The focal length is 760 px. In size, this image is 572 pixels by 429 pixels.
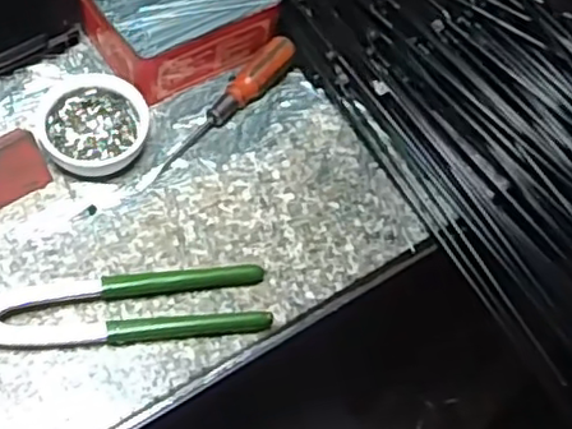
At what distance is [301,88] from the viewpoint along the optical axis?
1.851ft

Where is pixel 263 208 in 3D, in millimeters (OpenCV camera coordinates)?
(-16, -4, 508)

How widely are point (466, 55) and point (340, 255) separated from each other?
17.3 cm

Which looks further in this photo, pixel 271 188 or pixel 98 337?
pixel 271 188

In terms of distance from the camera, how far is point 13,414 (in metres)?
0.410

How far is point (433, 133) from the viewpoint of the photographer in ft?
1.825

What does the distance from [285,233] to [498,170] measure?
0.498 feet

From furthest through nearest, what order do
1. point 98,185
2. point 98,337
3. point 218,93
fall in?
point 218,93 > point 98,185 > point 98,337

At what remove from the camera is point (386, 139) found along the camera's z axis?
0.550 metres

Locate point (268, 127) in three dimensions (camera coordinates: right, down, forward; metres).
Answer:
(-0.013, -0.061, 0.543)

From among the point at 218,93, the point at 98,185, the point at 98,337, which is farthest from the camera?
the point at 218,93

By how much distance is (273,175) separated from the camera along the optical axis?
0.524m

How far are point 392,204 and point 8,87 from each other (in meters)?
0.278

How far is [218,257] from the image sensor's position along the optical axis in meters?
0.484

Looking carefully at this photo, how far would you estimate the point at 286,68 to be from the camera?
0.562 meters

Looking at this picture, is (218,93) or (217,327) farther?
(218,93)

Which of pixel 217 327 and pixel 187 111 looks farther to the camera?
pixel 187 111

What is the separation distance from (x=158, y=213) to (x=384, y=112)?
0.174 m

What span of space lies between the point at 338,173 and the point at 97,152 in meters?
0.164

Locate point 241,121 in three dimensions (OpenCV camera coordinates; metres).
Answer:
(-0.032, -0.065, 0.541)

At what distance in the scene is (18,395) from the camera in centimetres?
41.5

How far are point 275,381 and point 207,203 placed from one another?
0.165 m

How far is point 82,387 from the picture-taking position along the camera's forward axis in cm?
42.4
